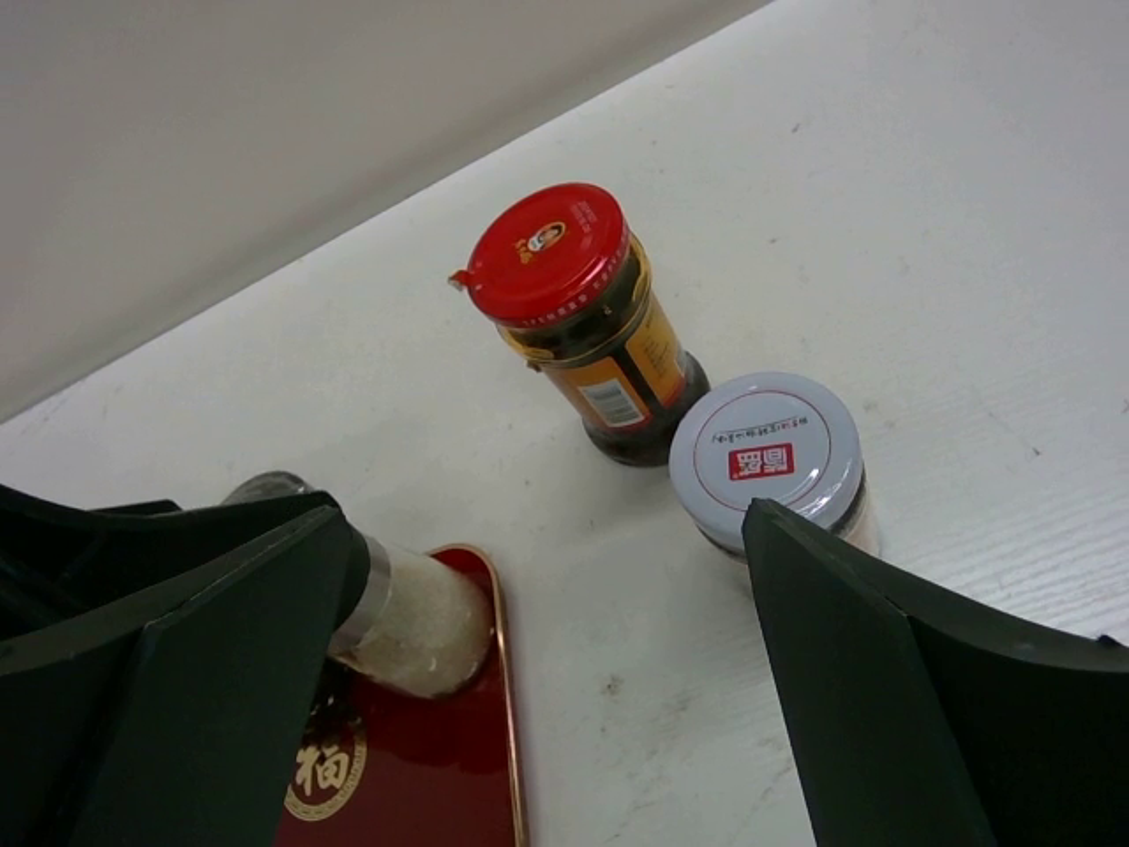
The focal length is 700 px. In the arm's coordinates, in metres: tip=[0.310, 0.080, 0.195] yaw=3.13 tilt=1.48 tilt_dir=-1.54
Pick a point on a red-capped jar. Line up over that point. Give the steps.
Red-capped jar: at (558, 274)
Spot straight below the gripper: (750, 697)
Gap right in the picture ≈ -0.014 m
Gap up in the picture ≈ 0.118 m
Picture right, in the arm's axes = (cos(yaw), sin(yaw)) = (cos(3.13), sin(3.13)) = (-1.000, 0.012)
Picture up, in the arm's axes = (-sin(yaw), cos(yaw)) = (-0.012, -1.000)
Move = gap right * picture right + gap up * picture up = -0.014 * (-1.000, 0.012) + 0.118 * (-0.012, -1.000) = (0.013, -0.118) m
New position = tip + move = (0.310, 0.080) + (0.013, -0.118) = (0.323, -0.038) m
Length of the move = sqrt(0.013^2 + (-0.118)^2) = 0.119 m
Lined up already (within 0.02 m)? 0.119 >= 0.02, so no
